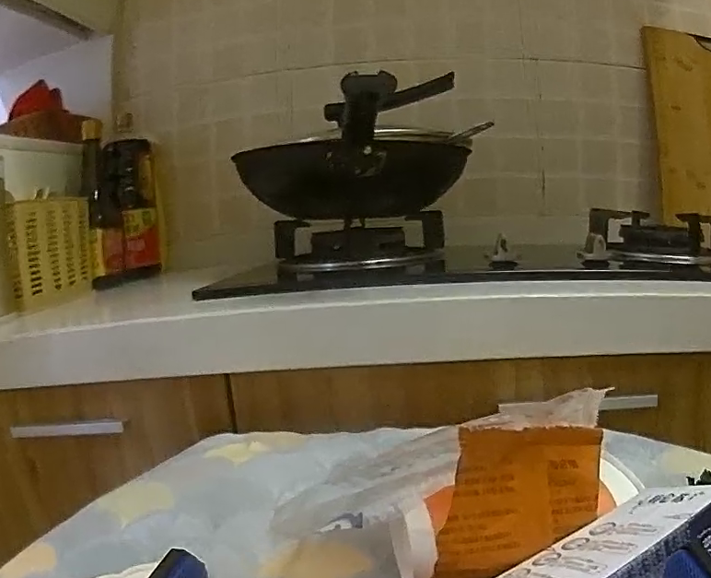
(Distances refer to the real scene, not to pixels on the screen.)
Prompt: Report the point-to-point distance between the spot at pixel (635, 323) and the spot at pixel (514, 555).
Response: Somewhere around 0.300 meters.

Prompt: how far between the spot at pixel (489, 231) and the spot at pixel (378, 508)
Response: My estimate is 0.824 meters.

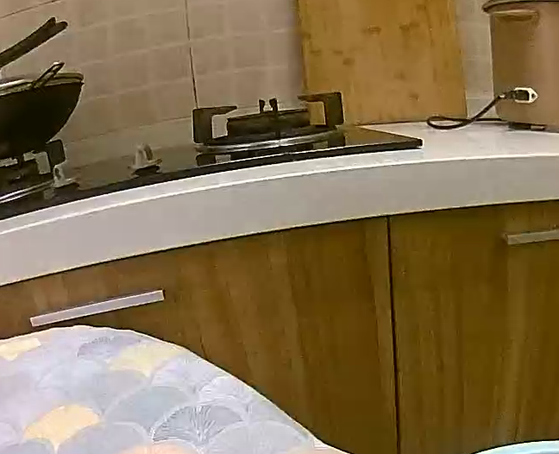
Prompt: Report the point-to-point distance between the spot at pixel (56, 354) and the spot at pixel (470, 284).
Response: Somewhere around 0.425 meters.

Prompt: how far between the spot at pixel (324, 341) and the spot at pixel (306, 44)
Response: My estimate is 0.639 meters.

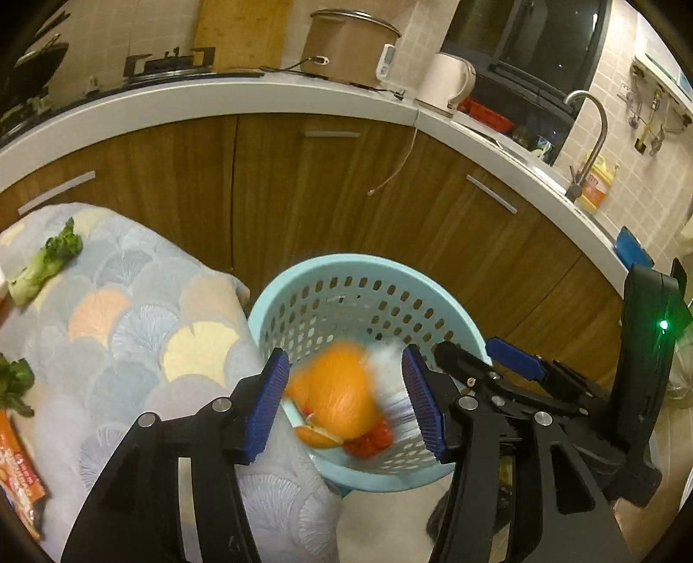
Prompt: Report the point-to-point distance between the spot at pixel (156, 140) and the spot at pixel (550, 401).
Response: Somewhere around 0.472 meters.

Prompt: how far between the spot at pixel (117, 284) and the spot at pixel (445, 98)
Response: My estimate is 0.990 meters.

